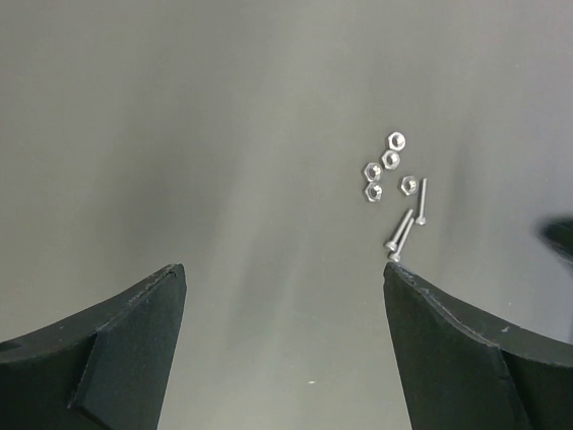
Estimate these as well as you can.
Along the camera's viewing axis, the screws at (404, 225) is 29.4 centimetres out.
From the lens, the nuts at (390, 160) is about 29.4 centimetres away.
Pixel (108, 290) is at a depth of 23.7 centimetres.
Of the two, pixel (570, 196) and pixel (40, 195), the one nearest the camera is pixel (40, 195).
